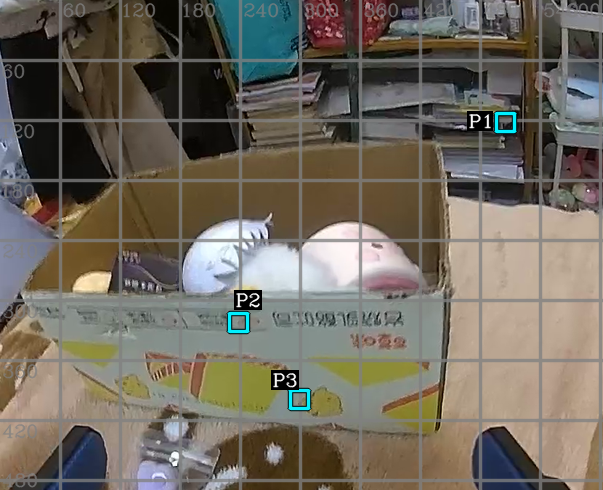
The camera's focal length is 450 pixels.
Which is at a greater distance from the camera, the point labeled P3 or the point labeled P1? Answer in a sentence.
Ranking the point labeled P3 and the point labeled P1 by depth, the farther comes out as the point labeled P1.
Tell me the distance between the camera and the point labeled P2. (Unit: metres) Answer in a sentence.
In camera coordinates, the point labeled P2 has a depth of 0.197 metres.
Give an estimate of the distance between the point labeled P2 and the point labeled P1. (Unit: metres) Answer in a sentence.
Measured point to point, the point labeled P2 and the point labeled P1 are 0.919 metres apart.
